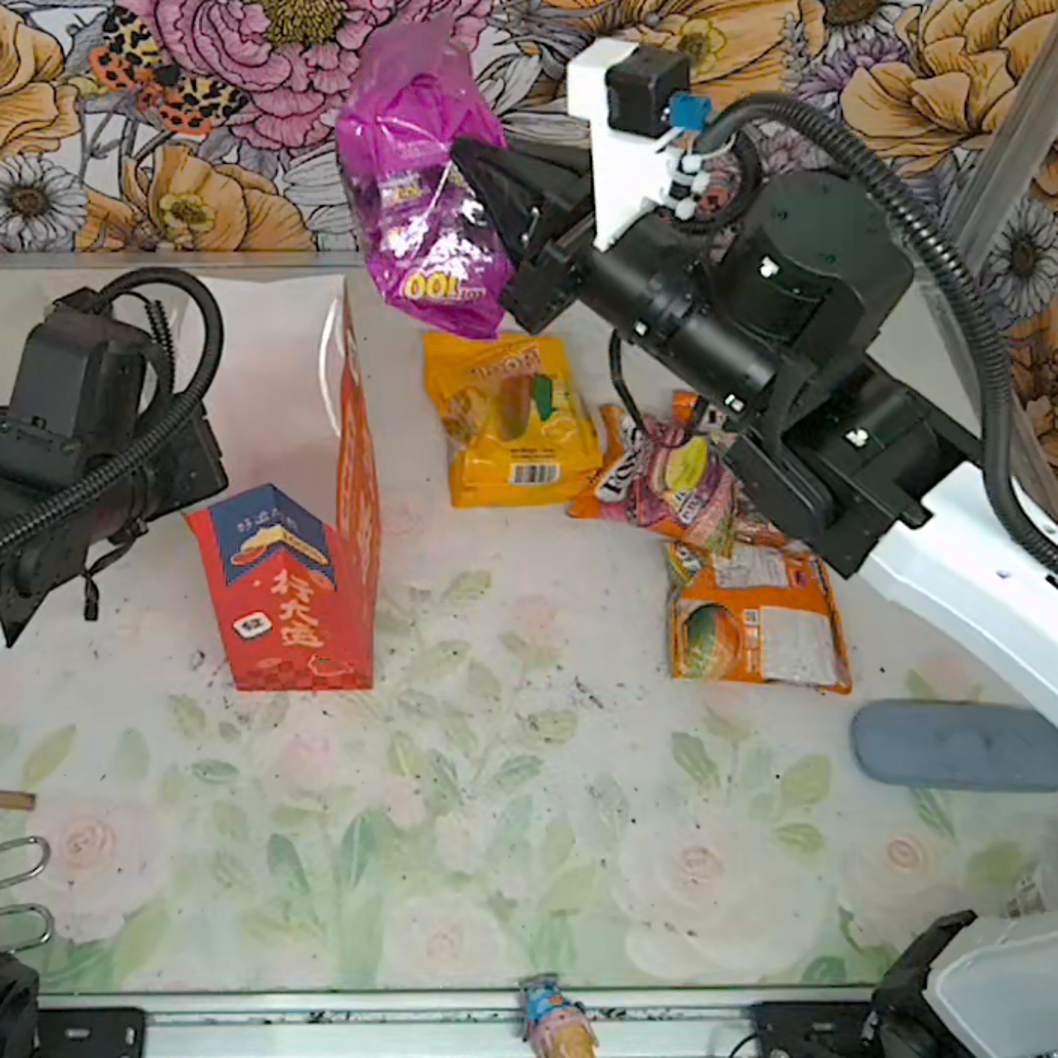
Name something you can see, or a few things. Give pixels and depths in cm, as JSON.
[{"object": "small ice cream toy", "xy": [564, 1036], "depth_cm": 74.2}, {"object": "grey blue oval pad", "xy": [879, 733], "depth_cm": 89.6}]
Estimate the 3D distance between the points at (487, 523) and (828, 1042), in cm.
45.2
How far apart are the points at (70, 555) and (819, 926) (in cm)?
61.7
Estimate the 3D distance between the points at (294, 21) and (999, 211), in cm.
76.3
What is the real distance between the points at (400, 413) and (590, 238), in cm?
58.3
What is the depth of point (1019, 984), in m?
0.585
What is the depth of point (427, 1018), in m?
0.791
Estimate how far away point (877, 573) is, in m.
0.507
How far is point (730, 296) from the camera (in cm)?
50.4
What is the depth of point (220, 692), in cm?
92.6
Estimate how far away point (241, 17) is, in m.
1.049
